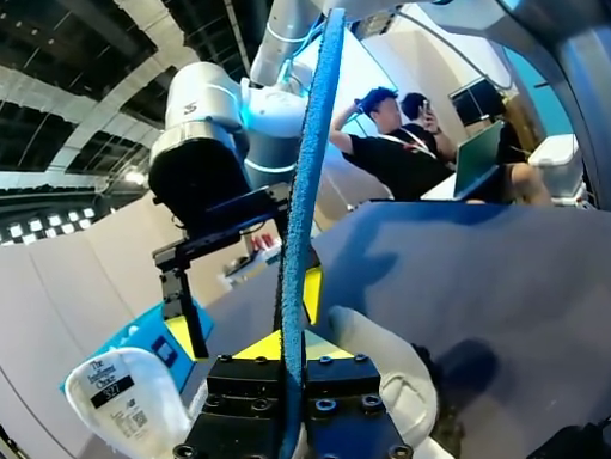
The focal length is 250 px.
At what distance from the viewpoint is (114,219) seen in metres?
2.058

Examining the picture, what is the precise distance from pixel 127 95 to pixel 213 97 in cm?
501.0

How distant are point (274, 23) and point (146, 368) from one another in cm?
58.3

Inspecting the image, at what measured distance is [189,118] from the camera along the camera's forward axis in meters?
0.219

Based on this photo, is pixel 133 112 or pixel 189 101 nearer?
pixel 189 101

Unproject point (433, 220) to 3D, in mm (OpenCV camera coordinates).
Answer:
(250, -18, 450)

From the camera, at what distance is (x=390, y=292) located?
0.329 metres

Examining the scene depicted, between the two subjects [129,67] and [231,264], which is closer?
[231,264]

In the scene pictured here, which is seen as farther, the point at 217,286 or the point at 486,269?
the point at 217,286

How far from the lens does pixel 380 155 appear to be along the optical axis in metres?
1.342

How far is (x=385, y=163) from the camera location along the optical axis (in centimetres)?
133.6

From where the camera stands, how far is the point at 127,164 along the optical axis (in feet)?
17.258

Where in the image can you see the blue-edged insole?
(299, 182)

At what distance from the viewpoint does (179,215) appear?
0.189m

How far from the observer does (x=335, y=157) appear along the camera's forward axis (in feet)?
6.663

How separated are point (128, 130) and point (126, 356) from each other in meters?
6.002

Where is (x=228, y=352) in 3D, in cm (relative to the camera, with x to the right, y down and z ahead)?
(-14.5, 23.5, 42.9)

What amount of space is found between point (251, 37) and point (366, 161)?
15.920 ft
